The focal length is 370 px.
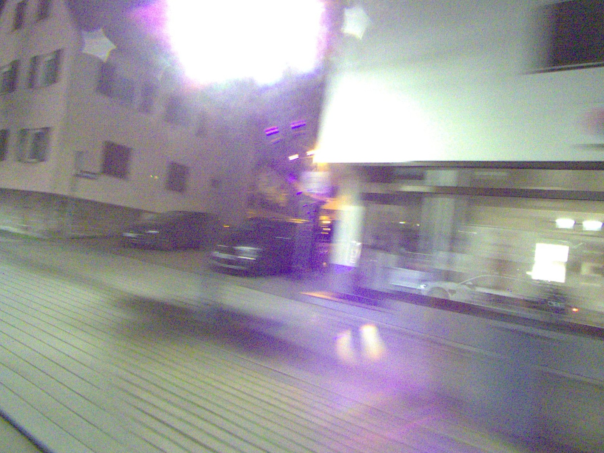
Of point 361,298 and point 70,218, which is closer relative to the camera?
point 361,298

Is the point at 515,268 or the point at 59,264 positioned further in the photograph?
the point at 59,264

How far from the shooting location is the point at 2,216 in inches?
616

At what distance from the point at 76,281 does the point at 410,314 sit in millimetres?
6341

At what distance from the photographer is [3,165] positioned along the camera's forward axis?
16148mm

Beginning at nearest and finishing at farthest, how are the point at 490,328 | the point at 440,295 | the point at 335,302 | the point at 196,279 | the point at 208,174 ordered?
1. the point at 490,328
2. the point at 440,295
3. the point at 335,302
4. the point at 196,279
5. the point at 208,174

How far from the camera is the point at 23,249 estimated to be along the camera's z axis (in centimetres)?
1087

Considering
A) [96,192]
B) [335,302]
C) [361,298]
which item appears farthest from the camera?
[96,192]

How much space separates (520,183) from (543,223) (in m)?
4.99

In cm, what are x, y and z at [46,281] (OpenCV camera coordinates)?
(-473, 100, 709)

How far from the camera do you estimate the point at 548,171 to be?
229 inches

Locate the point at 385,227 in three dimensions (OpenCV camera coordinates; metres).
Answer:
(2.36, 0.01, 10.38)

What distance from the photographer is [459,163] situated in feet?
20.7

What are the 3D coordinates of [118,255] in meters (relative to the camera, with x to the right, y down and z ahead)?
(-5.62, 0.85, 11.68)

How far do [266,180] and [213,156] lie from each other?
8621 millimetres

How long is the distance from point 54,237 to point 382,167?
40.6 ft

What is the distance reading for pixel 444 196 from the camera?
21.1ft

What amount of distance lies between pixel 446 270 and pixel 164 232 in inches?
398

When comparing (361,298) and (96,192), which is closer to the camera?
(361,298)

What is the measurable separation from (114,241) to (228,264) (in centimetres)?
746

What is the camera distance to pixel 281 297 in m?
8.01

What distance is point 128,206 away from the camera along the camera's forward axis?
16.2m

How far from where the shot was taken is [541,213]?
925 centimetres
